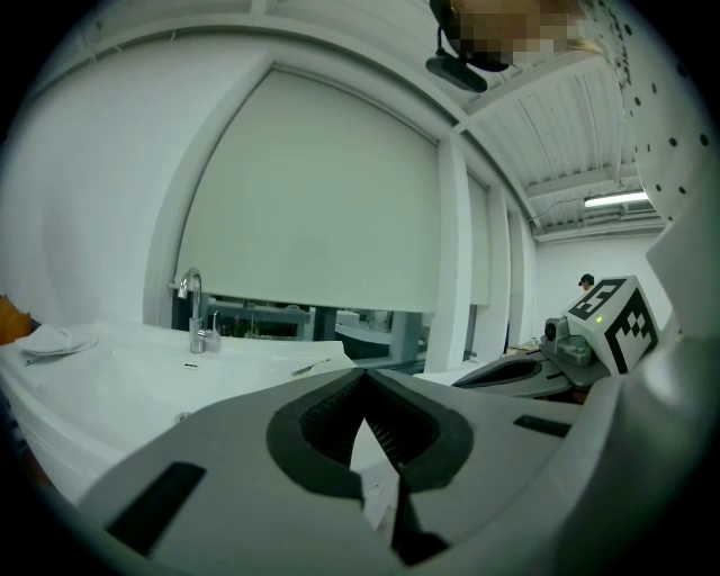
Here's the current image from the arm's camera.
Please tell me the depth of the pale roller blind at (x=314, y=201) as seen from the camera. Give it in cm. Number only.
78.5

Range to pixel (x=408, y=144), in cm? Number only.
110.4

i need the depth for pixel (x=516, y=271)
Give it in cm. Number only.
206.4

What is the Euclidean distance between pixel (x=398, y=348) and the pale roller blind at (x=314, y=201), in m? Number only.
1.369

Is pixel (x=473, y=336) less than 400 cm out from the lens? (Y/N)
Y.

